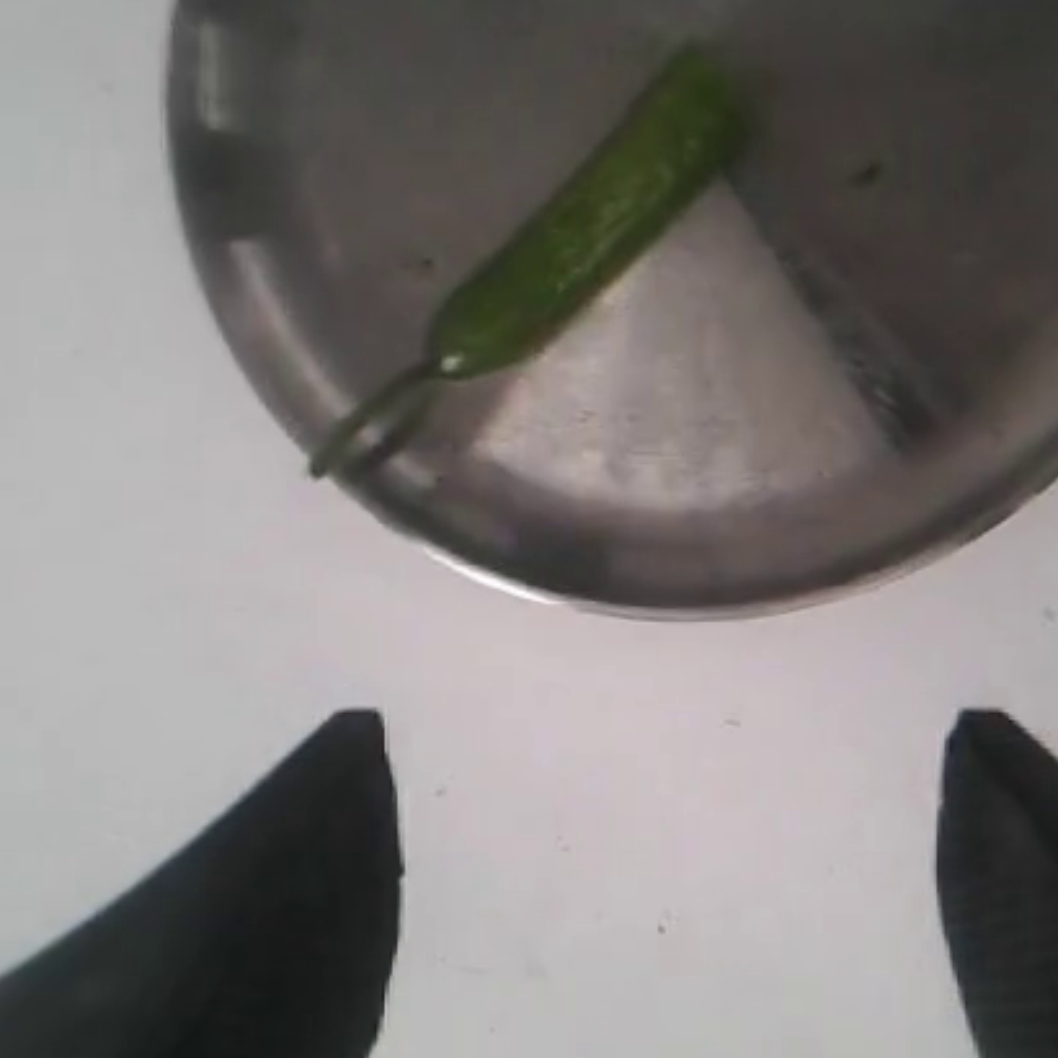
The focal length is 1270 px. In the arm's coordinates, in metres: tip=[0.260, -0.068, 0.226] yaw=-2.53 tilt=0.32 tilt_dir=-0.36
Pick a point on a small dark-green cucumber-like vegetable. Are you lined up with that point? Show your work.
Small dark-green cucumber-like vegetable: pixel (685, 132)
Spot straight below the gripper: (806, 510)
Offset right in the picture ≈ -0.029 m
Offset up in the picture ≈ 0.093 m
Picture right, in the arm's axes = (cos(yaw), sin(yaw)) = (cos(-2.53), sin(-2.53)) = (-0.819, -0.574)
Picture up, in the arm's axes = (-sin(yaw), cos(yaw)) = (0.574, -0.819)
Move = offset right · picture right + offset up · picture up = -0.029 · (-0.819, -0.574) + 0.093 · (0.574, -0.819) = (0.077, -0.060) m
New position = tip + move = (0.260, -0.068) + (0.077, -0.060) = (0.337, -0.128) m
Distance to move = √(0.077² + (-0.060)²) = 0.098 m
Lined up (within 0.02 m)? 0.098 ≥ 0.02, so no
